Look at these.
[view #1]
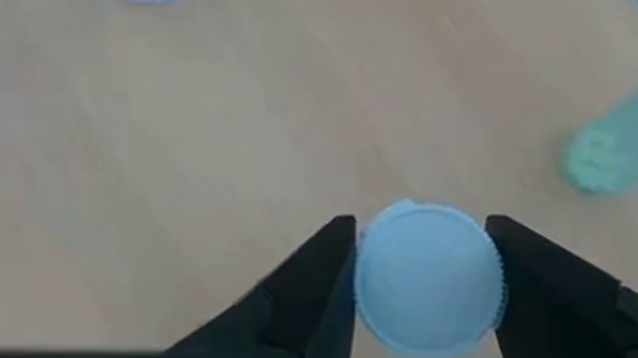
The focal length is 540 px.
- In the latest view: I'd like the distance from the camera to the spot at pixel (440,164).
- 16.3 cm
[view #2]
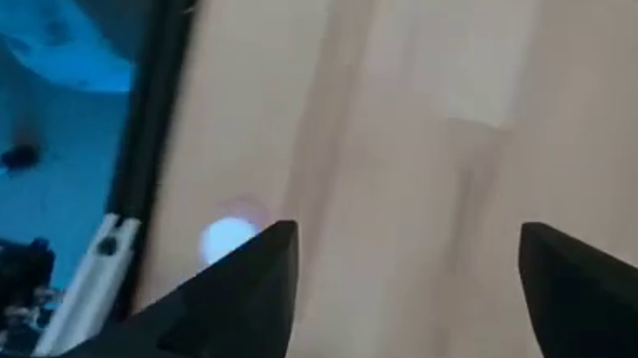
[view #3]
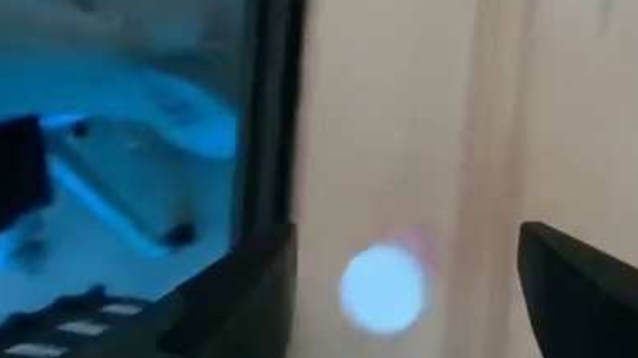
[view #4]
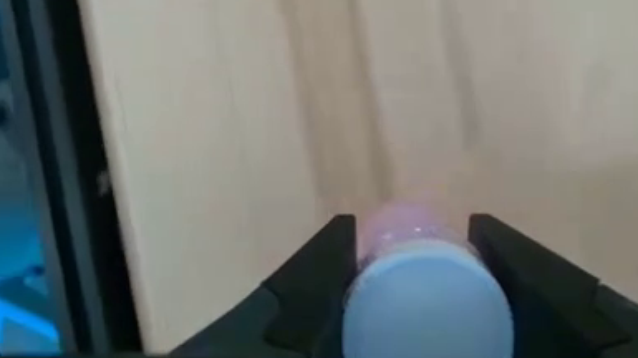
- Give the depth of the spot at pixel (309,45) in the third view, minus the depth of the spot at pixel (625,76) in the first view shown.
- 7.0 cm
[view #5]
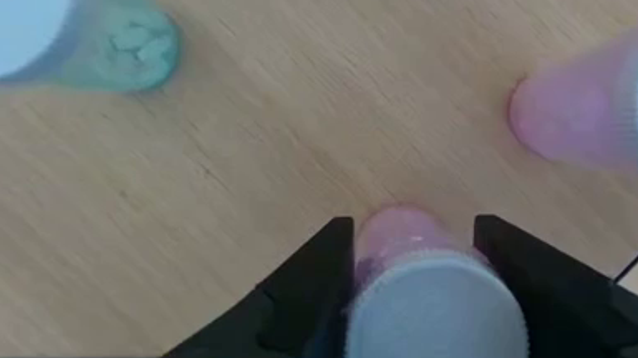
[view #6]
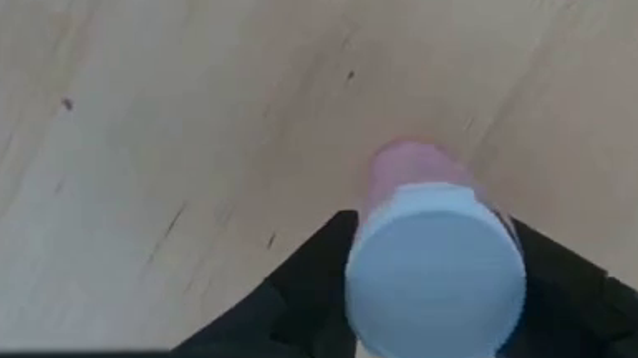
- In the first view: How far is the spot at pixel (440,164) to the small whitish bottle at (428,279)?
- 7.8 cm
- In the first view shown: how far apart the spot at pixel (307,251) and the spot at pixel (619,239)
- 11.8 cm
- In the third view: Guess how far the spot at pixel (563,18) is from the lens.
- 20.0 cm
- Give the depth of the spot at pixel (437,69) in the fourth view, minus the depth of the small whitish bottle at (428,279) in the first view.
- 6.7 cm
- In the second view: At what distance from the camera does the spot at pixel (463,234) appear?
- 32.7 cm
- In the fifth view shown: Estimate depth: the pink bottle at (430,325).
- 7.5 cm
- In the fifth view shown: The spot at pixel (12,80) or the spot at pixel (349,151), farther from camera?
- the spot at pixel (349,151)
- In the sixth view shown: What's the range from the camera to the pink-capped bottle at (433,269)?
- 7.6 cm
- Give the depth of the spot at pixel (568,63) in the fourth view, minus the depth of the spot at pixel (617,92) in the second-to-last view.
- 7.0 cm
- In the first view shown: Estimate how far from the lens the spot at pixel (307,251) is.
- 8.8 cm
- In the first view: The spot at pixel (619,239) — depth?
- 15.8 cm
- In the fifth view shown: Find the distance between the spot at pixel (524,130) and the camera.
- 12.4 cm
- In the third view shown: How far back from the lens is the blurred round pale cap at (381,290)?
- 16.9 cm
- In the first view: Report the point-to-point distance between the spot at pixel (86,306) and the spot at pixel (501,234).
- 11.9 cm
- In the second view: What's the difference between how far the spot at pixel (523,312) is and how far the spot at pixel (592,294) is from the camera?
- 25.4 cm
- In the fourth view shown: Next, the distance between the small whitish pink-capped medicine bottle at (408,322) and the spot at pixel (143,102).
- 13.9 cm
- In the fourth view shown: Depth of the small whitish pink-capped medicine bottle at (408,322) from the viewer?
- 7.6 cm
